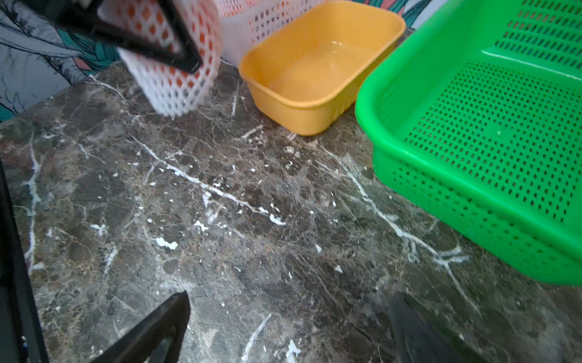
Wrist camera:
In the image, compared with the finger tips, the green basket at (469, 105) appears higher.
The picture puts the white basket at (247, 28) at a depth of 30 cm.
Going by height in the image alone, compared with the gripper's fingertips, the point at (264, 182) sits higher.
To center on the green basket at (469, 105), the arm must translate right.
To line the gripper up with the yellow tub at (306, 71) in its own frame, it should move 3 cm to the right and 10 cm up.
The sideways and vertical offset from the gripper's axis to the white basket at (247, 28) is 6 cm to the left and 15 cm up.
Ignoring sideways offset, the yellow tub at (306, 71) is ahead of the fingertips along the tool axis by 36 cm.
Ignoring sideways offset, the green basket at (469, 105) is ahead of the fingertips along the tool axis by 25 cm.
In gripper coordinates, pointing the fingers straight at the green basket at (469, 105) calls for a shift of 26 cm to the right and 6 cm up.
